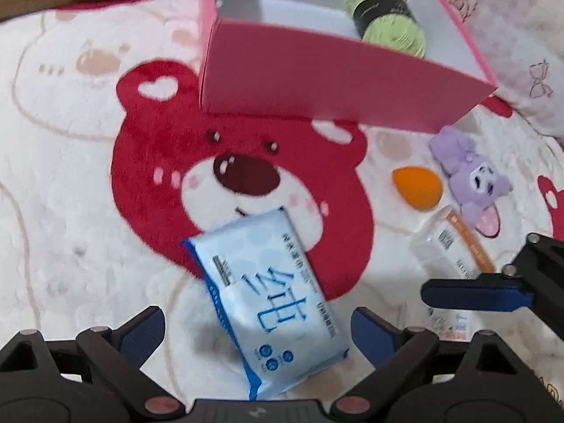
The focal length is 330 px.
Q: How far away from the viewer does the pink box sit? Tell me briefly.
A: The pink box is at a depth of 24.2 centimetres.
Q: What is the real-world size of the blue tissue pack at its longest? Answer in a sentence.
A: The estimated length of the blue tissue pack is 12.1 centimetres.
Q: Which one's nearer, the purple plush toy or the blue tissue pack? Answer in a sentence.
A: Measured from the camera, the closer of the purple plush toy and the blue tissue pack is the blue tissue pack.
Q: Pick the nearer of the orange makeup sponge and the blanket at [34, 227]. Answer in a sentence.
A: In the comparison between the orange makeup sponge and the blanket, the closer to the camera is the blanket.
